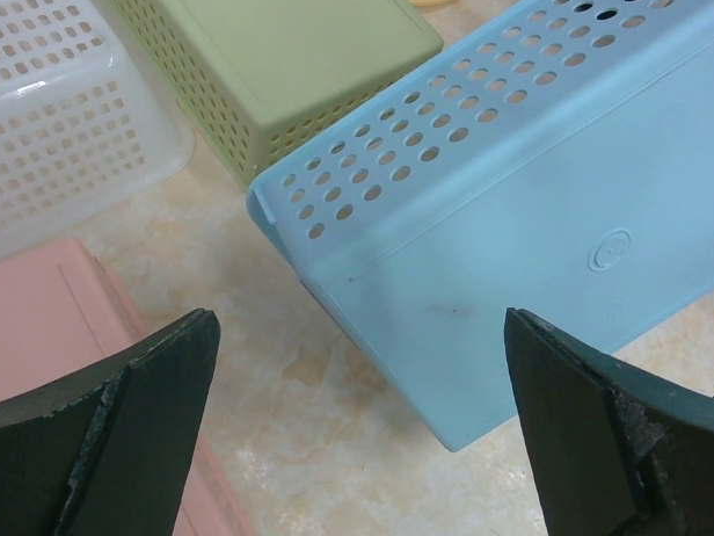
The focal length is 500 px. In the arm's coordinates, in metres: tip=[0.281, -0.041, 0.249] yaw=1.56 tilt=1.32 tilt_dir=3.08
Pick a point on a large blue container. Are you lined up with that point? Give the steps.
Large blue container: pixel (570, 173)
Where the gripper would land if lowered vertically: (295, 424)
Gap right in the image ≈ 0.099 m
Gap up in the image ≈ 0.083 m
Image right, in the arm's axes = (cos(yaw), sin(yaw)) = (cos(1.56), sin(1.56)) = (0.011, 1.000)
Image up, in the arm's axes = (-sin(yaw), cos(yaw)) = (-1.000, 0.011)
Move = gap right * image right + gap up * image up = 0.099 * (0.011, 1.000) + 0.083 * (-1.000, 0.011) = (-0.082, 0.100) m
Goal = tip + move = (0.281, -0.041) + (-0.082, 0.100) = (0.199, 0.059) m
Distance to move = sqrt((-0.082)^2 + 0.100^2) = 0.129 m
Lined up (within 0.02 m)? 0.129 >= 0.02, so no
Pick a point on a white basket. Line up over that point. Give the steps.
White basket: pixel (17, 130)
Where the gripper would land if lowered vertically: (295, 424)
Gap right in the image ≈ -0.190 m
Gap up in the image ≈ 0.157 m
Image right, in the arm's axes = (cos(yaw), sin(yaw)) = (cos(1.56), sin(1.56)) = (0.011, 1.000)
Image up, in the arm's axes = (-sin(yaw), cos(yaw)) = (-1.000, 0.011)
Move = gap right * image right + gap up * image up = -0.190 * (0.011, 1.000) + 0.157 * (-1.000, 0.011) = (-0.159, -0.188) m
Goal = tip + move = (0.281, -0.041) + (-0.159, -0.188) = (0.122, -0.229) m
Distance to move = sqrt((-0.159)^2 + (-0.188)^2) = 0.246 m
Lined up already (within 0.02 m)? 0.246 >= 0.02, so no
